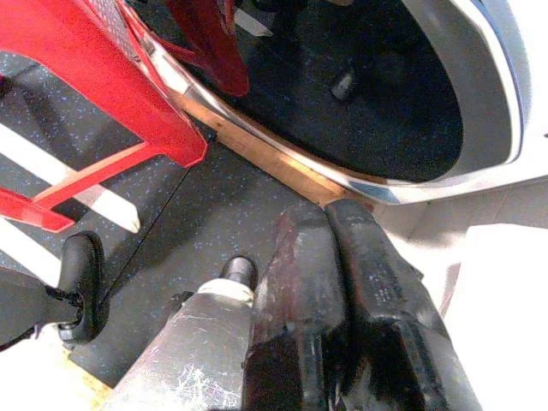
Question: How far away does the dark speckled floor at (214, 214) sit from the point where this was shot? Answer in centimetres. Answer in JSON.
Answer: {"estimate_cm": 64.8}

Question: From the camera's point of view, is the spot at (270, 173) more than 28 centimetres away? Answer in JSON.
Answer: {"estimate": true}

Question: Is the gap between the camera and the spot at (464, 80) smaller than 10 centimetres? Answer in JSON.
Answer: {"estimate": false}

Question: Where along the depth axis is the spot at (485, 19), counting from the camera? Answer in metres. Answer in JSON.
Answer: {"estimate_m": 0.167}

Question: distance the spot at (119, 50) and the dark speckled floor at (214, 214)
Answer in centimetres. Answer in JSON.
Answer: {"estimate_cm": 34.7}

